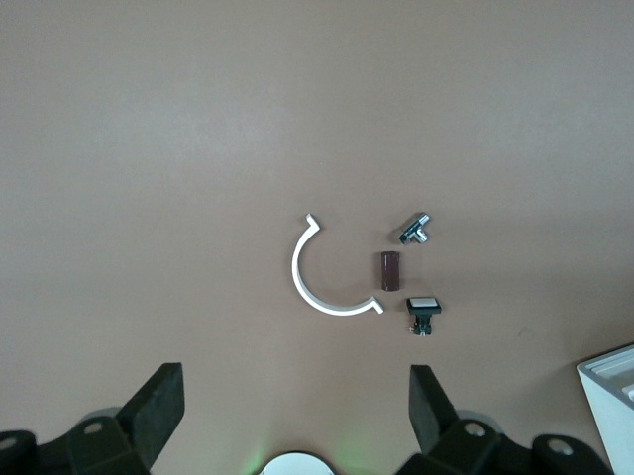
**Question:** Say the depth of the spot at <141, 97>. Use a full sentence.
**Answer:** From the lens, the spot at <141, 97> is about 603 millimeters away.

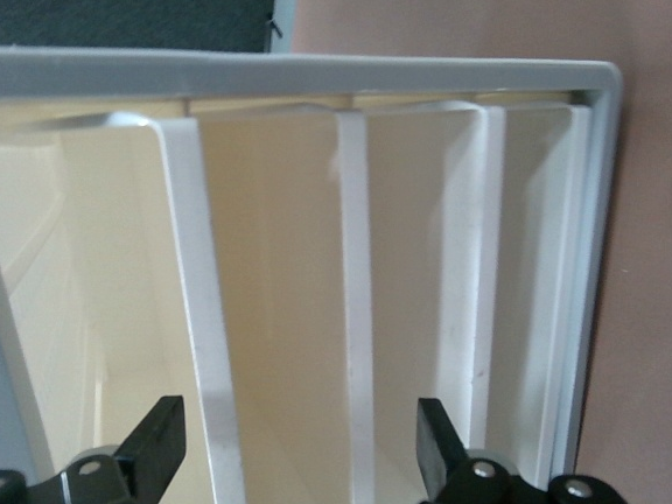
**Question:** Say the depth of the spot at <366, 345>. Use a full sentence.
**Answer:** From the lens, the spot at <366, 345> is about 196 millimeters away.

